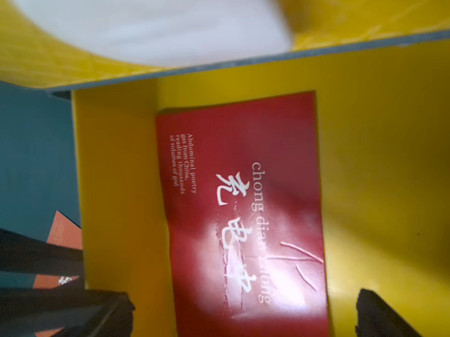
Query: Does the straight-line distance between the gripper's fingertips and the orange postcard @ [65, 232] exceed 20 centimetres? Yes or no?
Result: yes
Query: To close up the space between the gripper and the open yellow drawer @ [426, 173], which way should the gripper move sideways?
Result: right
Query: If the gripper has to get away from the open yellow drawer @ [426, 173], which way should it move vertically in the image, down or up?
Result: down
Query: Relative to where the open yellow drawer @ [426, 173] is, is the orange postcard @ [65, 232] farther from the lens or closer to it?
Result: farther
